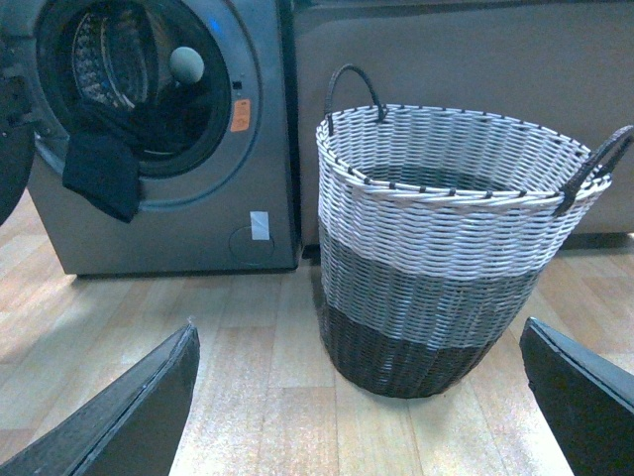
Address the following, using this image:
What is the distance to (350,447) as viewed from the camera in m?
0.64

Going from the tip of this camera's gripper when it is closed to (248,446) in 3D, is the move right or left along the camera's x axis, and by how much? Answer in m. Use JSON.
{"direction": "left", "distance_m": 0.122}

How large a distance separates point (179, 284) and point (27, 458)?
3.296 feet

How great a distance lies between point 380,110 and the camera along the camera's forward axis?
2.519 feet

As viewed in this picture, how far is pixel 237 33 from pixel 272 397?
2.221 feet

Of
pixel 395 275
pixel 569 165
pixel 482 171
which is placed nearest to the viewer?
pixel 395 275

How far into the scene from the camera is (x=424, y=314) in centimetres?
59.1

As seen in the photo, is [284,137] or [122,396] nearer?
[122,396]

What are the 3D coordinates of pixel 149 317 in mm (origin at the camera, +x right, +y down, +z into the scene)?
(-391, 174, 912)

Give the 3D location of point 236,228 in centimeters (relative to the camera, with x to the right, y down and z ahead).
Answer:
(-19.1, -3.4, 93.1)

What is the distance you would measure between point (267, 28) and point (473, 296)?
0.59m

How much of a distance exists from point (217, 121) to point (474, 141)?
52.0 cm

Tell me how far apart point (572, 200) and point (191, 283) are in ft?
2.79

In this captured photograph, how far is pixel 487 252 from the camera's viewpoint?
515 millimetres

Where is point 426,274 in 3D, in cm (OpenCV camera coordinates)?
(15.1, 4.4, 54.8)

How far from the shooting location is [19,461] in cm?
6.0

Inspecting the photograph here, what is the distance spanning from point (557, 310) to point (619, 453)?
0.94 meters

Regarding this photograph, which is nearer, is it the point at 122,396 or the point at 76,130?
the point at 122,396

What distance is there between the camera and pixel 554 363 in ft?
0.28

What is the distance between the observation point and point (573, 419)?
0.272ft

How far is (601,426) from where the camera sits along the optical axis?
7.6cm

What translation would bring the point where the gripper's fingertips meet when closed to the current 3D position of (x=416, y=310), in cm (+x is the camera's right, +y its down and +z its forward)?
(14.0, 7.9, 49.0)

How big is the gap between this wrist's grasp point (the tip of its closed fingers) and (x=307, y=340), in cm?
77.7

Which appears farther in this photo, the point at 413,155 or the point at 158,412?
the point at 413,155

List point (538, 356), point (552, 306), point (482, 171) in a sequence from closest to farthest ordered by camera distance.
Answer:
point (538, 356)
point (482, 171)
point (552, 306)

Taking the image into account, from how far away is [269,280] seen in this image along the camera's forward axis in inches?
40.40

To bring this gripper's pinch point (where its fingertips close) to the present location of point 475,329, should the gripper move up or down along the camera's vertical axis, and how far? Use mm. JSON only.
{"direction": "down", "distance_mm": 110}
